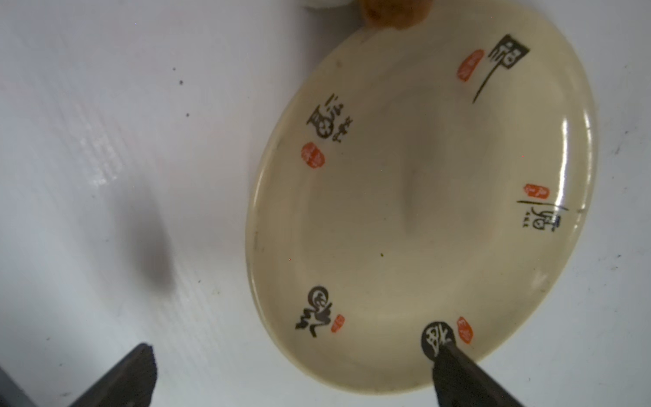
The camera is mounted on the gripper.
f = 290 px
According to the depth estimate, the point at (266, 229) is 0.095 m from the camera.
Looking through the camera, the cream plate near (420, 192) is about 0.127 m away.
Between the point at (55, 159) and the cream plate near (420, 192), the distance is 0.130 m.
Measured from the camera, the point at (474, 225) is 0.142 m away.
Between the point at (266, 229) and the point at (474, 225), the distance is 0.098 m.
